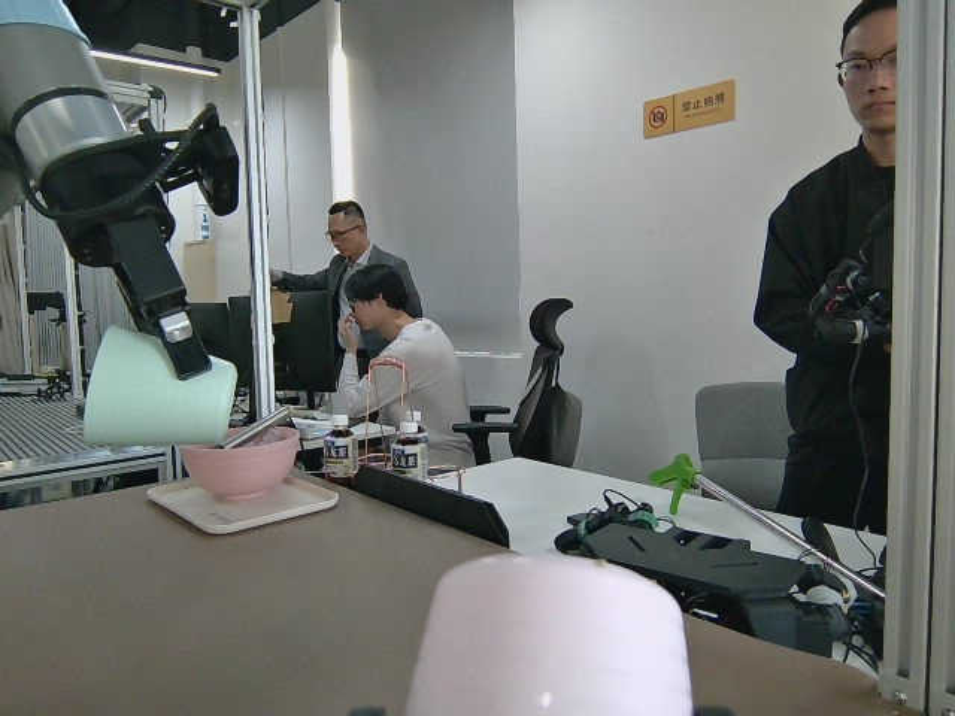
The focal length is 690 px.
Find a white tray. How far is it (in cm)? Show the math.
Pixel: (293, 498)
Opposite edges: (166, 507), (336, 502)
Size in the image = √((336 - 166)² + (507 - 502)²) = 170 px
Physical size ≈ 26.7 cm
Distance = focal length · physical size / size in the image = 690 · 26.7 / 170 = 108.4 cm
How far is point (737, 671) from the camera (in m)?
0.585
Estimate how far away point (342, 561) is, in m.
0.866
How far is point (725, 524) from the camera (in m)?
1.271
